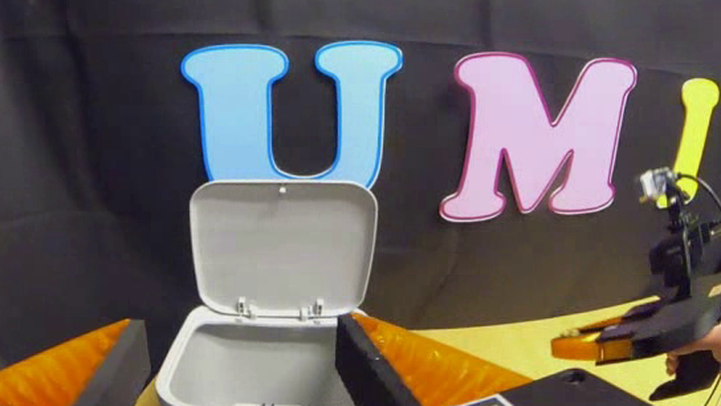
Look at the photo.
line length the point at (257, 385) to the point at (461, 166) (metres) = 0.489
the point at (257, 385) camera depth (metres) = 0.561
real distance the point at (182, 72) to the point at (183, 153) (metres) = 0.151
